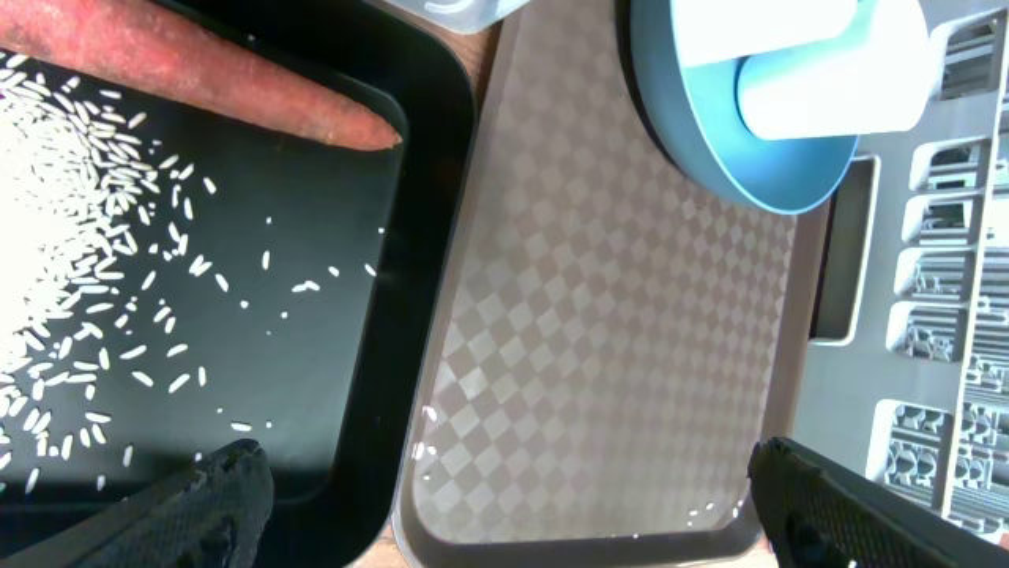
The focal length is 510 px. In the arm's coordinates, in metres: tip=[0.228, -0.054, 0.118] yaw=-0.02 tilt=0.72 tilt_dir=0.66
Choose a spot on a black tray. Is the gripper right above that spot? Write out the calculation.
Black tray: pixel (317, 377)
Where the gripper would land: (324, 364)
Error right in the image ≈ -0.002 m
Error up in the image ≈ -0.005 m
Image right, in the arm's axes = (cos(yaw), sin(yaw)) = (cos(-0.02), sin(-0.02)) = (1.000, -0.020)
Image up, in the arm's axes = (-sin(yaw), cos(yaw)) = (0.020, 1.000)
Move = error right · image right + error up · image up = -0.002 · (1.000, -0.020) + (-0.005) · (0.020, 1.000) = (-0.002, -0.005) m
New position = tip + move = (0.228, -0.054) + (-0.002, -0.005) = (0.226, -0.059) m
Length of the move = √((-0.002)² + (-0.005)²) = 0.005 m
Lined up (within 0.02 m)? 0.005 < 0.02, so yes
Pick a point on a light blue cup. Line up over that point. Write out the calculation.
Light blue cup: pixel (779, 175)
Where the gripper would land: (324, 364)
Error right in the image ≈ 0.277 m
Error up in the image ≈ 0.100 m
Image right, in the arm's axes = (cos(yaw), sin(yaw)) = (cos(-0.02), sin(-0.02)) = (1.000, -0.020)
Image up, in the arm's axes = (-sin(yaw), cos(yaw)) = (0.020, 1.000)
Move = error right · image right + error up · image up = 0.277 · (1.000, -0.020) + 0.100 · (0.020, 1.000) = (0.279, 0.094) m
New position = tip + move = (0.228, -0.054) + (0.279, 0.094) = (0.507, 0.040) m
Length of the move = √(0.279² + 0.094²) = 0.294 m
Lined up before moving (within 0.02 m)? 0.294 ≥ 0.02, so no
